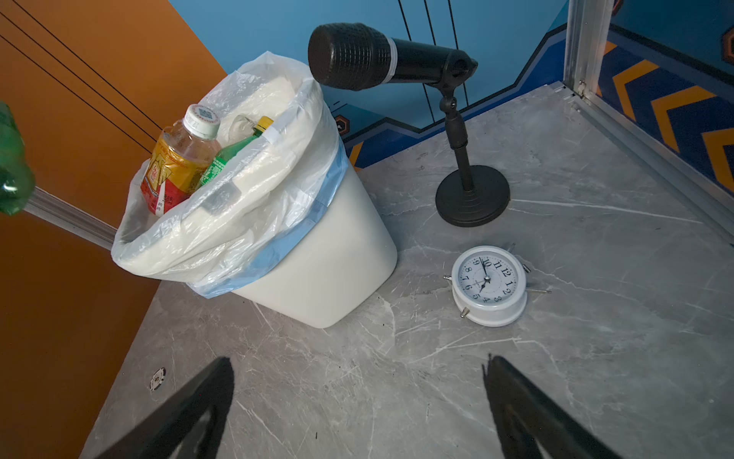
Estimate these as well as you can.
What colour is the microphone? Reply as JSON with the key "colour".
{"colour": "black"}

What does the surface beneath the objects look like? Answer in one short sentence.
It is a grey, marbled surface with pale veins.

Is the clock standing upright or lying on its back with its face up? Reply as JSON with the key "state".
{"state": "lying on its back with its face up"}

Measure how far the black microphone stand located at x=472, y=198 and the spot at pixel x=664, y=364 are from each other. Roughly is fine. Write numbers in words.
twenty-six centimetres

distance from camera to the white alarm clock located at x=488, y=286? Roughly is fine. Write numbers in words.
thirty-one centimetres

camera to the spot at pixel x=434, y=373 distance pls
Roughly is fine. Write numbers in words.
thirty-two centimetres

